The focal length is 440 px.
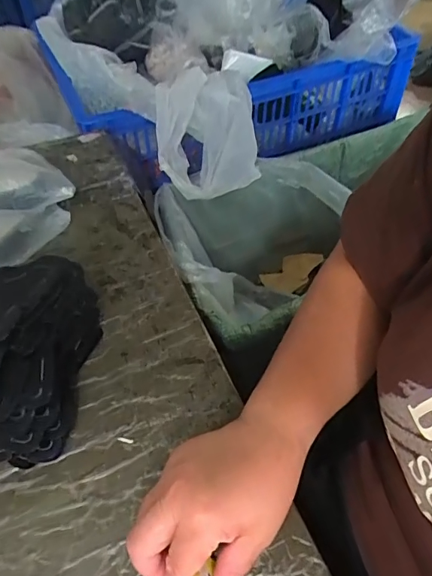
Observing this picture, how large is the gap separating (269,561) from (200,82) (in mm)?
606

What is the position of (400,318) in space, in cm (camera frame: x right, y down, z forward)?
(13.1, 2.2, 31.3)

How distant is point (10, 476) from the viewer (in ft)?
1.18

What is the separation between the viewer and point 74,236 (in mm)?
539

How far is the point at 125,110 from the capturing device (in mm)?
673

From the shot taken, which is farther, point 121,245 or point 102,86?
point 102,86

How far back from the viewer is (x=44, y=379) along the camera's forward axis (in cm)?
35.5

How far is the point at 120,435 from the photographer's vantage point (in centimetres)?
37.3

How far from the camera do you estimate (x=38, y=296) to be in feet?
1.21

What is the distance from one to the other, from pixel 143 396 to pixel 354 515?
197 mm

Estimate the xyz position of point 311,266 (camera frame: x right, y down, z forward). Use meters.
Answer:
(0.209, -0.047, 0.965)

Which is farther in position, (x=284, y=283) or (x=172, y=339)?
(x=284, y=283)

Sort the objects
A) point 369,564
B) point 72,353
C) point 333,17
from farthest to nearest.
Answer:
point 333,17 > point 72,353 > point 369,564

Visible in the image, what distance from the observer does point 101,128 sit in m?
0.66

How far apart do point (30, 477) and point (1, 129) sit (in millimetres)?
490

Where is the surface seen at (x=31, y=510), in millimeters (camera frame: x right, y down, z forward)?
(-141, 171, 339)

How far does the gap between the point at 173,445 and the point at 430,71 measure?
259.0 cm

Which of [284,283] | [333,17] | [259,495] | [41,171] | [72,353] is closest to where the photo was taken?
[259,495]

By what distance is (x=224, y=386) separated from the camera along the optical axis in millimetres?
395

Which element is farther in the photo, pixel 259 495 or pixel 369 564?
pixel 369 564

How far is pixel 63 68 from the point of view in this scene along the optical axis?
2.195 ft

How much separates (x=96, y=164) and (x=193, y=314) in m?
0.29

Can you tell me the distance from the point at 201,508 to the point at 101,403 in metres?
0.16
